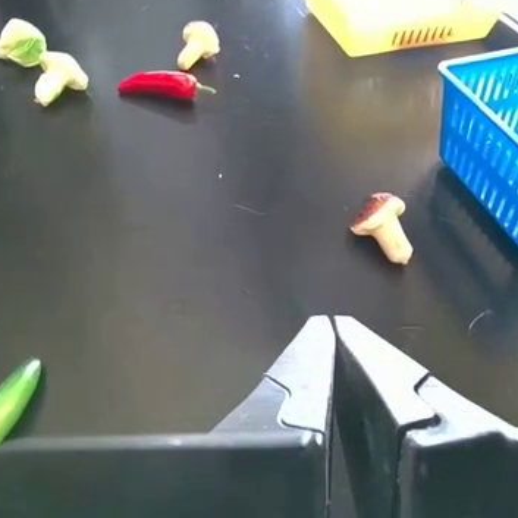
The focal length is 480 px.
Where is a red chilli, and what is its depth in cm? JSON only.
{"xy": [163, 85], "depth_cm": 30.7}
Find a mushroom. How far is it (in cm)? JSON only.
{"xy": [385, 223], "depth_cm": 23.4}
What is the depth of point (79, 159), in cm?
27.2
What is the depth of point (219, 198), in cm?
26.0
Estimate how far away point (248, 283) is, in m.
0.226
